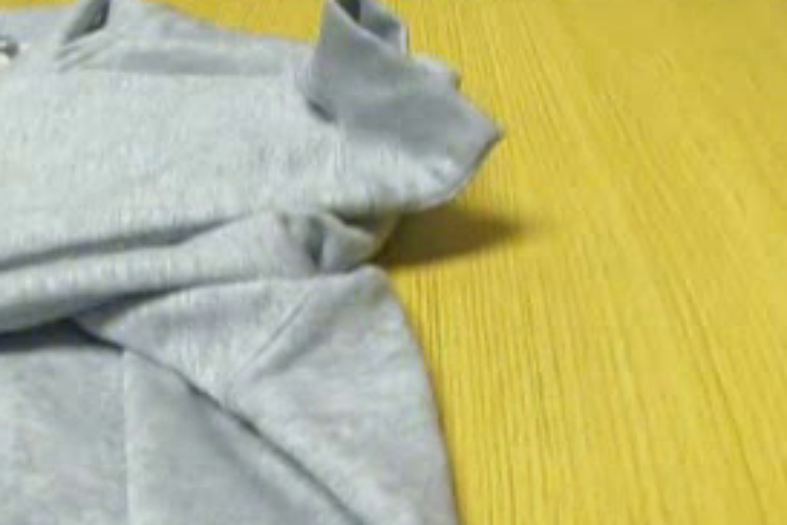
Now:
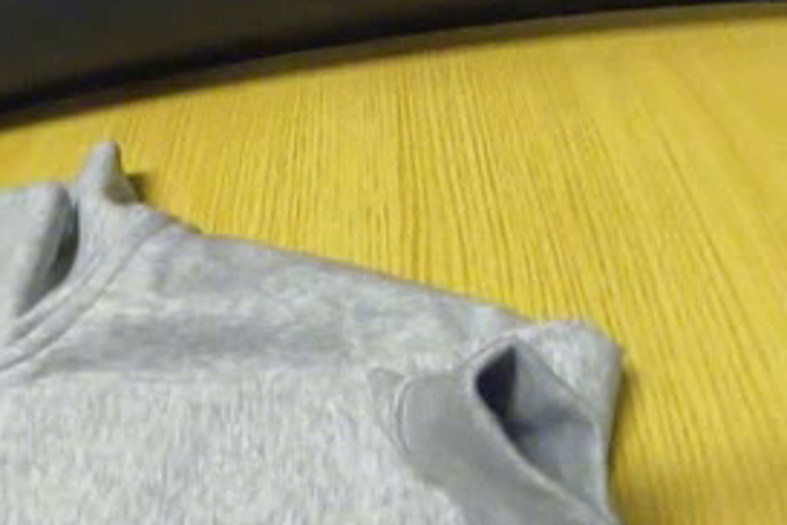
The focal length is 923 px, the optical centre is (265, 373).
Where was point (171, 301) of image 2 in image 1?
[170, 41]
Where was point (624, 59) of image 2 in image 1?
out of view
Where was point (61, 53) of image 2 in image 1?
out of view
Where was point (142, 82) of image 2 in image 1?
out of view
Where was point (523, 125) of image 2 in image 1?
out of view
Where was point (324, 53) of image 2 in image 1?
out of view
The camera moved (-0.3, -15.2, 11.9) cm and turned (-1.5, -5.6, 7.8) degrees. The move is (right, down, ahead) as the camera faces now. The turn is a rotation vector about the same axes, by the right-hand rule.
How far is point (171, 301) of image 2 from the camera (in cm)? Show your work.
Match in image 1: (170, 41)
Lens distortion: too large to triangulate
Estimated depth ≈ 28.4 cm
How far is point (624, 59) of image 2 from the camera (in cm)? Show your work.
Match in image 1: out of view, so can't triangulate
Estimated depth ≈ 35.8 cm
